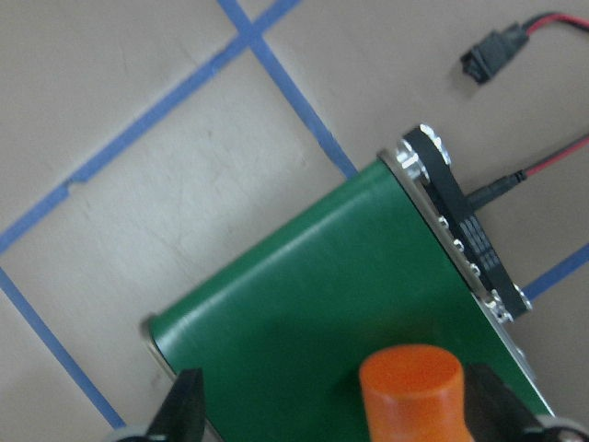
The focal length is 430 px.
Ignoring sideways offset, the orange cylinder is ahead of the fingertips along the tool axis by 1 inch.
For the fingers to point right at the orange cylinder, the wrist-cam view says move down.
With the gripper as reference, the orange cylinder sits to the right.
